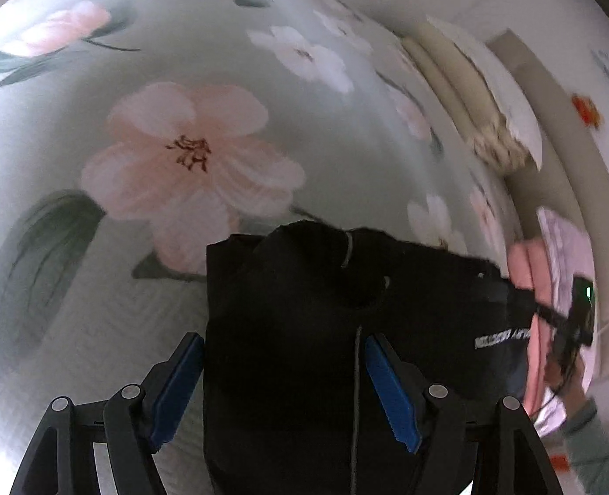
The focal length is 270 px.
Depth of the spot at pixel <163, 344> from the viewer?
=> 6.0 inches
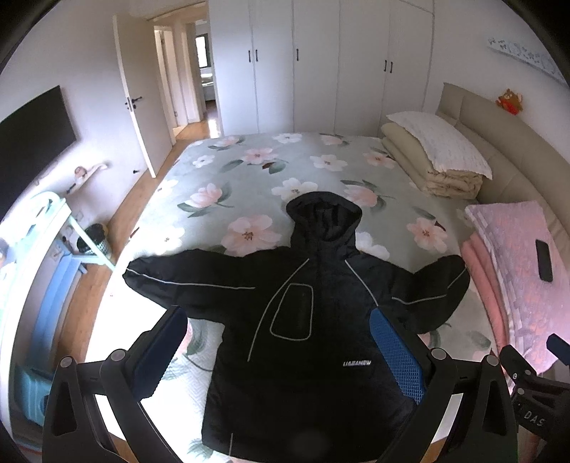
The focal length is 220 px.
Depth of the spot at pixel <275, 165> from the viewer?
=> 43.8 inches
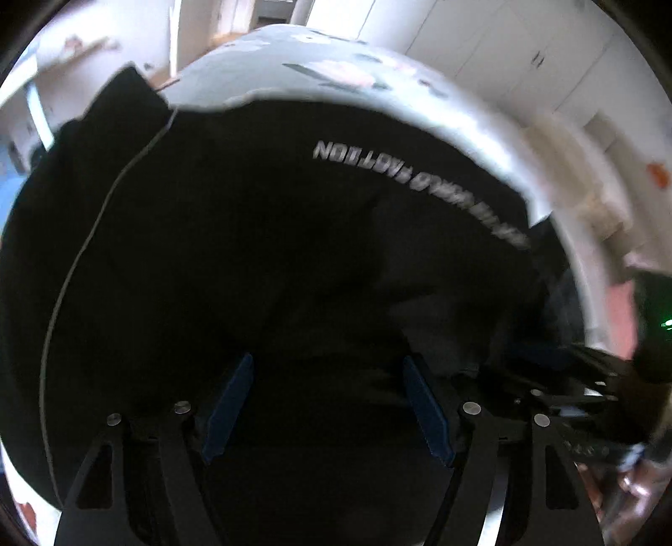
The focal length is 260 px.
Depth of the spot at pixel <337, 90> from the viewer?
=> 12.5 inches
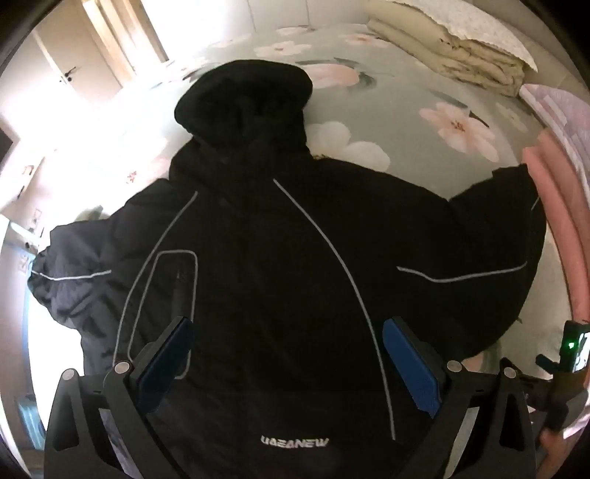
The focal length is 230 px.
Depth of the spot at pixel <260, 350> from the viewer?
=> 9.6 inches
